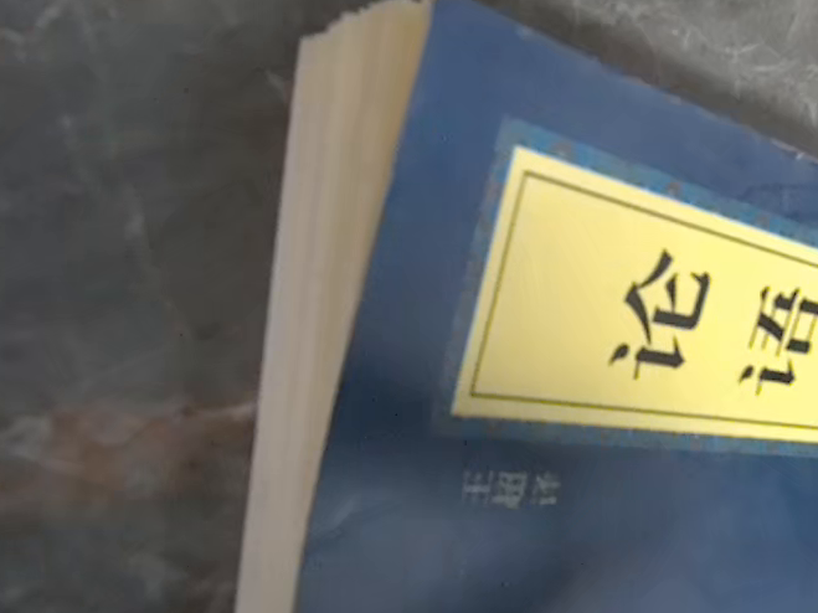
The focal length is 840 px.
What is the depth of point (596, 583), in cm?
11.8
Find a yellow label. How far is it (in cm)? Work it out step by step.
Pixel: (658, 318)
Endpoints: (657, 430), (717, 214)
Apparent span = √((717 − 657)² + (430 − 214)²) = 224 px
True span ≈ 3.0 cm
Depth = focal length × true span ÷ apparent span = 840 × 3.0 ÷ 224 = 11.2 cm
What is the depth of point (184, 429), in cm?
9.8
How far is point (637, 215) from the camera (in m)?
0.11
